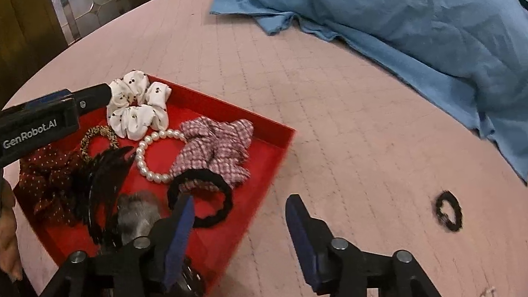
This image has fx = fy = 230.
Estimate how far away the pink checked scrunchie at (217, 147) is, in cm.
21.9
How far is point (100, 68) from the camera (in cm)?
36.0
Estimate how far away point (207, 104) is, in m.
0.260
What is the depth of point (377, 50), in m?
0.382
